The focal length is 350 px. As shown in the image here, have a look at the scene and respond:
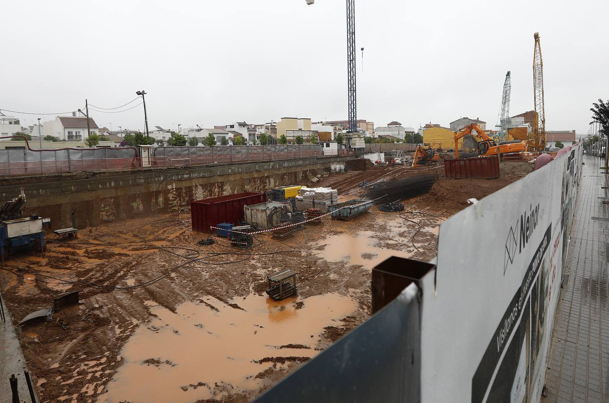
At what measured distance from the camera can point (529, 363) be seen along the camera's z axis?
375 centimetres

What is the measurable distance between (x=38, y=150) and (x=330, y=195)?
20212 mm

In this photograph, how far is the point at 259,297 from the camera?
500 inches

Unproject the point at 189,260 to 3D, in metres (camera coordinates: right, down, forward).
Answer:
(-5.52, 2.84, 16.55)

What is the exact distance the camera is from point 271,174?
3925 cm

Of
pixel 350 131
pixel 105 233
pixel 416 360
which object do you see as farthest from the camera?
pixel 350 131

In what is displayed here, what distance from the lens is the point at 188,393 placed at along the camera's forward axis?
7867 millimetres

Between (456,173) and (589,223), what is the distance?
16039 millimetres

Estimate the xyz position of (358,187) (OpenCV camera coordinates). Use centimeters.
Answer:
(585, -153, 3753)

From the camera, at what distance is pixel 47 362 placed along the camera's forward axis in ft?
29.8

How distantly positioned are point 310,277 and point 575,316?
28.6ft

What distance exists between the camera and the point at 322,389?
96cm

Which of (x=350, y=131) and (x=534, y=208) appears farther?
(x=350, y=131)

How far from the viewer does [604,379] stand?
6414 mm

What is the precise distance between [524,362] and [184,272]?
13896 mm

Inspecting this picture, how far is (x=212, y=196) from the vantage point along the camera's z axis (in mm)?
31969

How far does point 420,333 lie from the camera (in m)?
1.36

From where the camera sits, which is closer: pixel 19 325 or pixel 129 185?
pixel 19 325

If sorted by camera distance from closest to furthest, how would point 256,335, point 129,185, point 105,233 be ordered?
point 256,335
point 105,233
point 129,185

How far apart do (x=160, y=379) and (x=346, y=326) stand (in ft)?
17.3

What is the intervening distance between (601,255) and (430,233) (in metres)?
8.87

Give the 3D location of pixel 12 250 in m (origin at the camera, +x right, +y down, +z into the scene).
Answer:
(-14.29, 2.42, 16.92)
